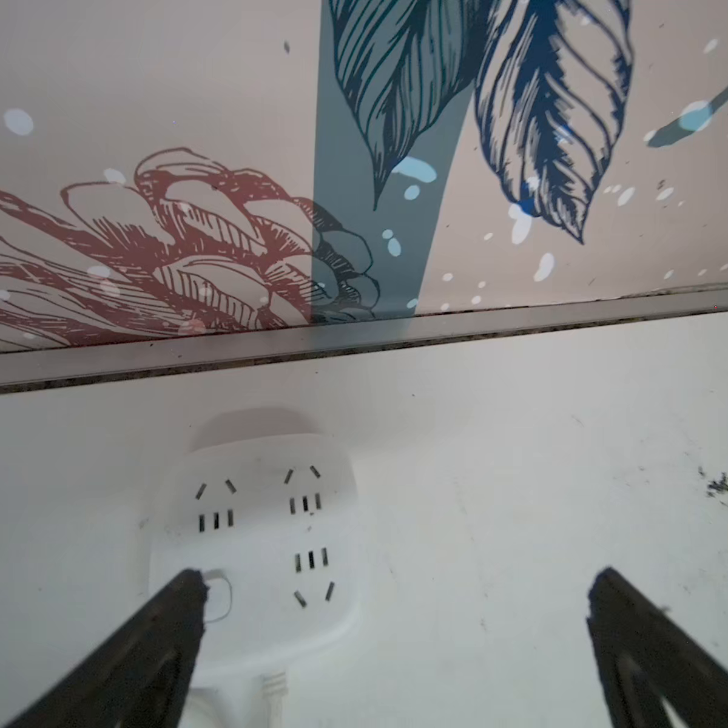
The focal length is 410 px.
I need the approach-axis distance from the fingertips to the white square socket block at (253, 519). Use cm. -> It's 8.5 centimetres.
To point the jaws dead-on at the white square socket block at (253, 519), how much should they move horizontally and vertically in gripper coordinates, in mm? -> It's 67 millimetres to the left and 69 millimetres down.
